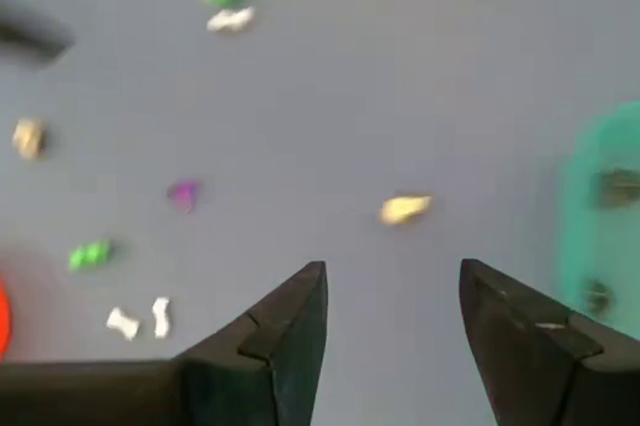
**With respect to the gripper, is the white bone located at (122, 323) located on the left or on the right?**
left

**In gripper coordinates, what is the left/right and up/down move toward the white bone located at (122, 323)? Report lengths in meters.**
left by 0.187m, down by 0.128m

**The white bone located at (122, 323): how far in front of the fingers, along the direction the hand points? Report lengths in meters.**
about 0.162m

